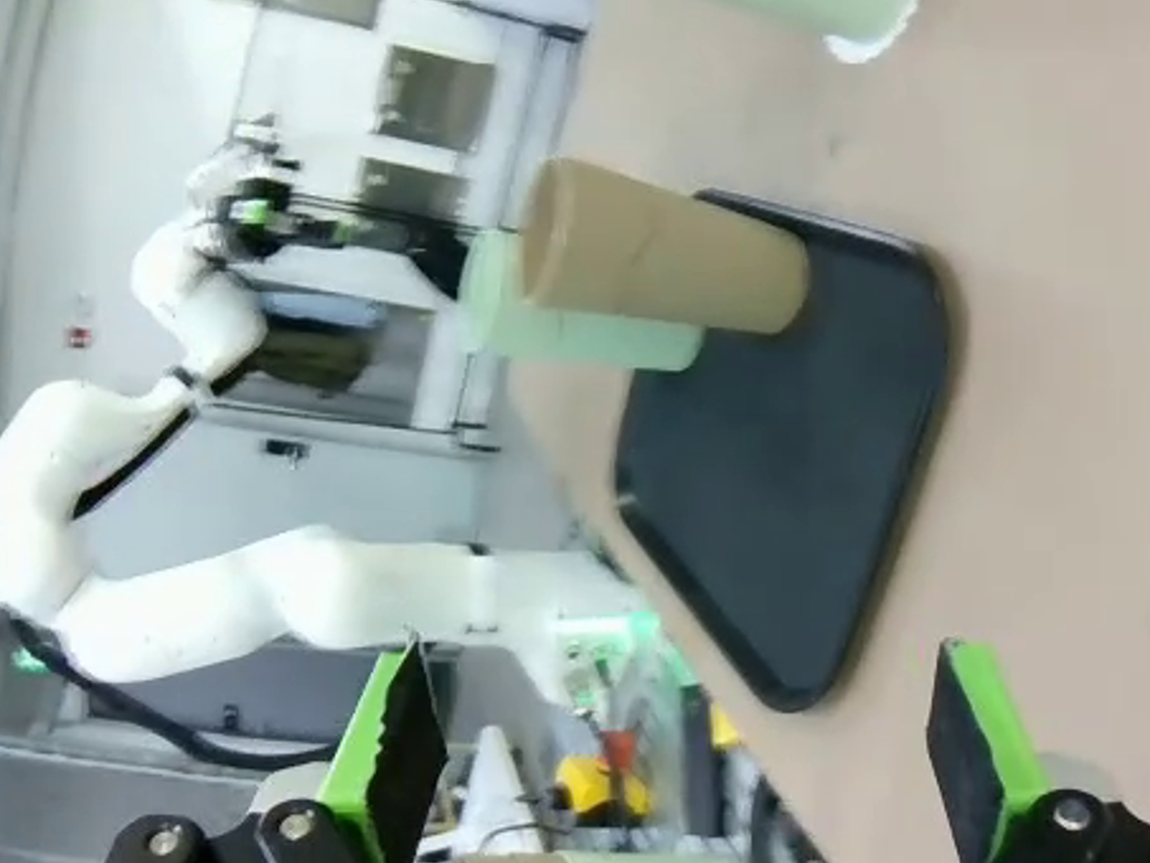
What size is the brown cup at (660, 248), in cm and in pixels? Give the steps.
True size: about 16.5 cm
Opposite edges: (526, 228), (804, 271)
Size in pixels = sqrt((804 - 526)^2 + (271 - 228)^2) = 281 px
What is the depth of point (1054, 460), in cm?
35.4
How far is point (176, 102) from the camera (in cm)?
350.6
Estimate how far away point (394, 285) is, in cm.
410.3
